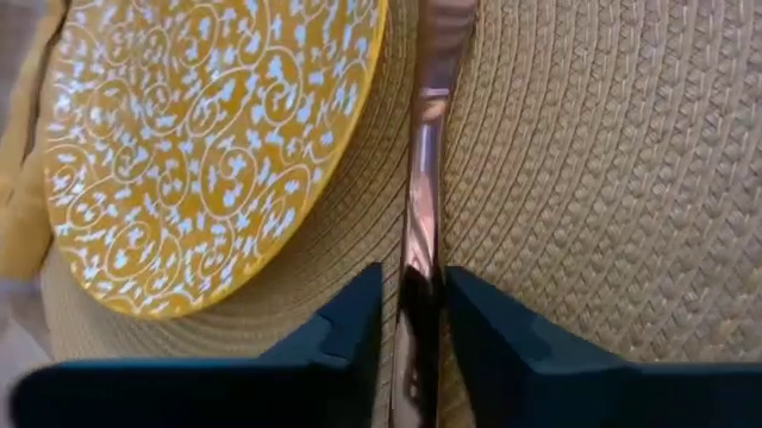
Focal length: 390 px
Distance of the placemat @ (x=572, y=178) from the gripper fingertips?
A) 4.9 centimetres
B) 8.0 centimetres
A) 4.9 centimetres
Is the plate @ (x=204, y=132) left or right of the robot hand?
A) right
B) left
B) left
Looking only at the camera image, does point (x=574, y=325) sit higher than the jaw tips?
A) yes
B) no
B) no
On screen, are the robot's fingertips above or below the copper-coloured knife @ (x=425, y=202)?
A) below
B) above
A) below
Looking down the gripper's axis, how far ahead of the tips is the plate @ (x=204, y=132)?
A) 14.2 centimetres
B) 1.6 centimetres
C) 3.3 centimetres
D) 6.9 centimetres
D) 6.9 centimetres
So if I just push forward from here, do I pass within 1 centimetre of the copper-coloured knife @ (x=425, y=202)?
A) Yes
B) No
B) No
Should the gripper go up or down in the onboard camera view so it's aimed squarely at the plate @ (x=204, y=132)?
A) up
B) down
A) up
